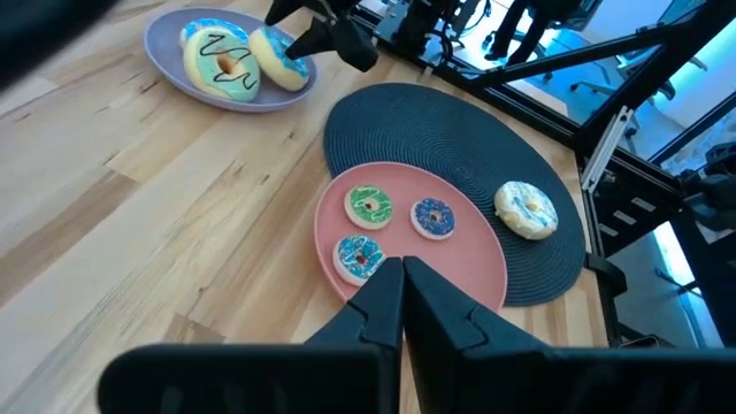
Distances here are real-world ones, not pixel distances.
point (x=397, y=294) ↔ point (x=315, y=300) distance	24.9 centimetres.
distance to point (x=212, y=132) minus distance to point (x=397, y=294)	30.9 centimetres.
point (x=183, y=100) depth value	40.1 centimetres.
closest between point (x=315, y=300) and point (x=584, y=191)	Point (x=315, y=300).
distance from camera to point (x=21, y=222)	26.7 centimetres.
